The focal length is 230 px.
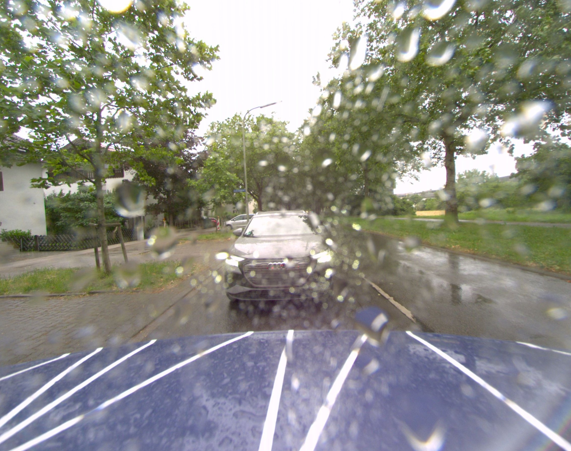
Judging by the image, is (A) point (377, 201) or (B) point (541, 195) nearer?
(B) point (541, 195)

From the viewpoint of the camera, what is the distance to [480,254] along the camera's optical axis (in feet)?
22.6

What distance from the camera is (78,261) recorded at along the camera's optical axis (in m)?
9.53

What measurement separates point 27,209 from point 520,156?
43038mm

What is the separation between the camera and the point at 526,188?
76.9ft

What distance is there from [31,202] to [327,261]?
20.0 meters

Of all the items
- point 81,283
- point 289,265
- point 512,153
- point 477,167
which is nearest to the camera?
point 289,265

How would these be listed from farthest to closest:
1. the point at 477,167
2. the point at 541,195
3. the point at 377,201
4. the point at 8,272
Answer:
the point at 477,167, the point at 377,201, the point at 541,195, the point at 8,272

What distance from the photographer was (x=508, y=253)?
22.4 ft

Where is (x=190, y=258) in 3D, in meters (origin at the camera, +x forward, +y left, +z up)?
(9.45, 3.82, -1.31)

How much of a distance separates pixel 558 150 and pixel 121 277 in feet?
115

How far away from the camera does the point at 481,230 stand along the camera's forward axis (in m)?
11.2

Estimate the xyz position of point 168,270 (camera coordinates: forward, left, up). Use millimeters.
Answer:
(6902, 3441, -1305)

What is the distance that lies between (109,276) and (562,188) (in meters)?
33.0

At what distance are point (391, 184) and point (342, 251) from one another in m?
35.6

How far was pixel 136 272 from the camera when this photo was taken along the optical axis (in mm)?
6455

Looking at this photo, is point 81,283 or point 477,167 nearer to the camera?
point 81,283

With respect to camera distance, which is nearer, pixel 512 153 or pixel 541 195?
pixel 512 153

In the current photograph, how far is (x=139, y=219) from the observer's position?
25.2 m

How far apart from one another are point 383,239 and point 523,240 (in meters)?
6.09

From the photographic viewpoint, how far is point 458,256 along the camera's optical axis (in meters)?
7.43

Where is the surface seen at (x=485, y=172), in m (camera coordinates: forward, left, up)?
(67.42, -60.81, 16.12)

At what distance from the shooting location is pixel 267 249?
4.03 m
